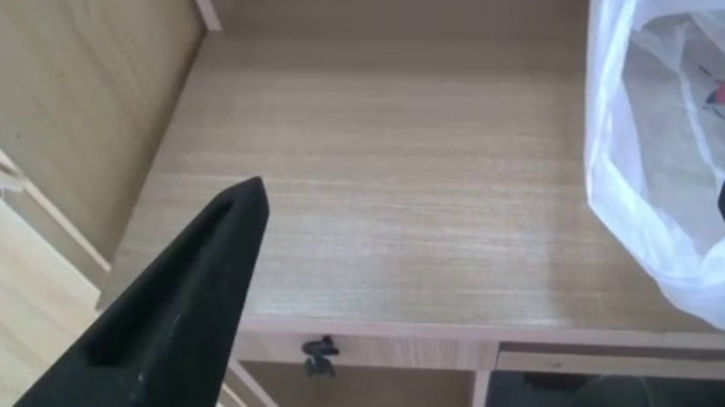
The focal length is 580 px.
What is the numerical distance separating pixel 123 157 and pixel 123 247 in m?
0.09

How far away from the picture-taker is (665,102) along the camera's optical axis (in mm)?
546

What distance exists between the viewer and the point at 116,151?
1.783 ft

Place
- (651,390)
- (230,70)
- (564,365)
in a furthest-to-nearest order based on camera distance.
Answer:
(651,390)
(230,70)
(564,365)

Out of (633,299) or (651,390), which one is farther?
(651,390)

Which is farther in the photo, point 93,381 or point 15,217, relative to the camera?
point 15,217

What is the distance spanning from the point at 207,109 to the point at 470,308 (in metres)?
0.32

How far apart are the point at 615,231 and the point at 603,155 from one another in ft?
0.19

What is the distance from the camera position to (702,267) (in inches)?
13.68

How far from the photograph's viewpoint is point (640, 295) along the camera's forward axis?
0.44m

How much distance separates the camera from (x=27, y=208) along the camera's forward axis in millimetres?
463

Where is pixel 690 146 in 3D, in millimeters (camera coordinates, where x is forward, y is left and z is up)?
(513, -299, 52)

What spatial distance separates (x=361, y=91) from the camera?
59.3 centimetres

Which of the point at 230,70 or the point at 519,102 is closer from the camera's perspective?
the point at 519,102

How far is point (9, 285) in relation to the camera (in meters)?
0.57

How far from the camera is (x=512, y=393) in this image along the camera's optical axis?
3.587ft

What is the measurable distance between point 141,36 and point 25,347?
1.317 ft

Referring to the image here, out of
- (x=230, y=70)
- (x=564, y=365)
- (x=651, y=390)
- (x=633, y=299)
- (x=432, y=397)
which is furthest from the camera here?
(x=651, y=390)

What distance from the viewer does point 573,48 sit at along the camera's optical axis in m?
0.61

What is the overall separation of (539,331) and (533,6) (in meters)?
0.39

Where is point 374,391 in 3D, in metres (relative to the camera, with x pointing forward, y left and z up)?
(1.012, -0.020, -0.323)

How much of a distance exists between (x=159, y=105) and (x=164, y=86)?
0.02 meters

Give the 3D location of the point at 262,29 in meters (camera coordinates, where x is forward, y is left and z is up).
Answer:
(0.661, 0.106, 0.186)
